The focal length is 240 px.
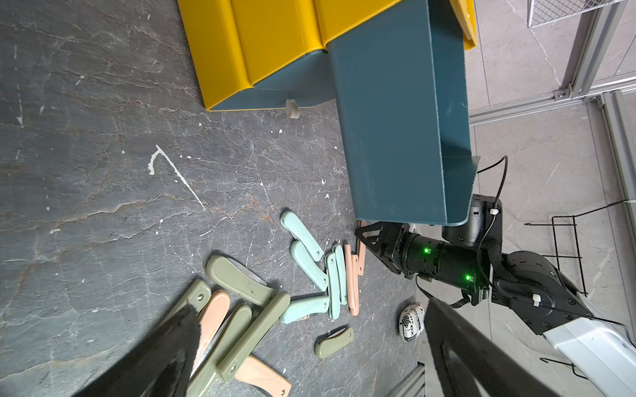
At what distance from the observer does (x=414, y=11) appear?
0.113 m

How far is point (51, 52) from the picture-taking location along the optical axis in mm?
155

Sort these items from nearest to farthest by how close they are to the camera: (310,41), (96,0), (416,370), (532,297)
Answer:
(310,41) → (96,0) → (532,297) → (416,370)

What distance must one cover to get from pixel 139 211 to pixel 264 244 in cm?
13.5

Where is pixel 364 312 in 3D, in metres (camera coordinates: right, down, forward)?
(0.093, 0.210, 0.481)

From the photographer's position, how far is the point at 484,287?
29.8 cm

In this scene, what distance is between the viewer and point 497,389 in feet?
0.212

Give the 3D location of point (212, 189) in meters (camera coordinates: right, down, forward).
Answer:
(-0.109, -0.009, 0.243)

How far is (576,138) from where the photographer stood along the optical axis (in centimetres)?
62.7

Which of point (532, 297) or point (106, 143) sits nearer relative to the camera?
point (106, 143)

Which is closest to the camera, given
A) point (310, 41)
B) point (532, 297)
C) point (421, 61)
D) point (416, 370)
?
point (421, 61)

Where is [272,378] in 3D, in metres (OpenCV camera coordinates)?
(-0.052, 0.195, 0.283)

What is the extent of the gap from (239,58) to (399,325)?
622mm

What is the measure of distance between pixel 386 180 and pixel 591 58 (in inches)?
27.92

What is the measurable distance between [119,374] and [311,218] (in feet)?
1.006

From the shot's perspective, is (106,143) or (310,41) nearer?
(310,41)

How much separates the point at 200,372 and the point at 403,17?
0.302 meters

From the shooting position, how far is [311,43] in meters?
0.145

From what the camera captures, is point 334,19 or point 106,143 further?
point 106,143

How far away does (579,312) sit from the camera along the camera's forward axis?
25.8 cm

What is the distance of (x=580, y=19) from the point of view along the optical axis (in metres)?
0.452

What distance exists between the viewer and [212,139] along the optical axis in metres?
0.244

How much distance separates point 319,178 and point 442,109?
19.3cm
